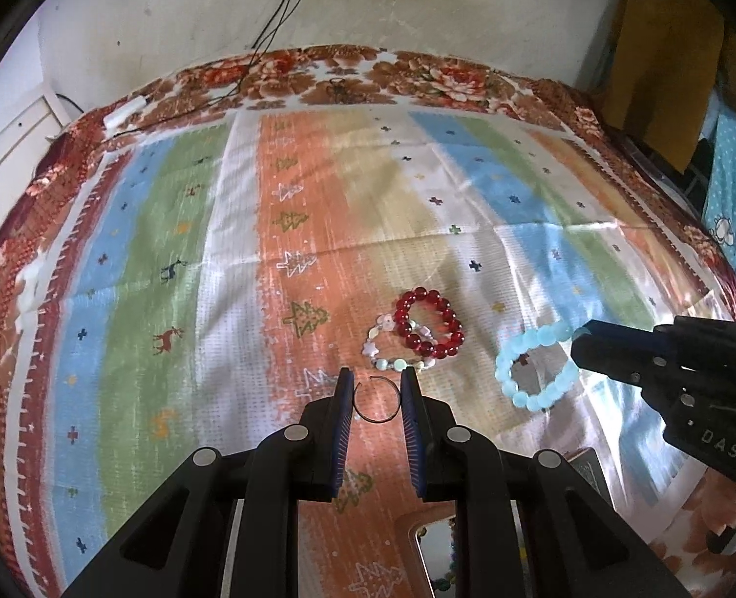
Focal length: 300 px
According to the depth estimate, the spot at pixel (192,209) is 0.340 m from the camera.
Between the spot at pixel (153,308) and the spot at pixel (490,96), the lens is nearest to the spot at pixel (153,308).
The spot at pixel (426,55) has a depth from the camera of 0.707 m.
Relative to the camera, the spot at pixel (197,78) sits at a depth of 0.591 m.
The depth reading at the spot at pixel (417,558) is 0.154 m.
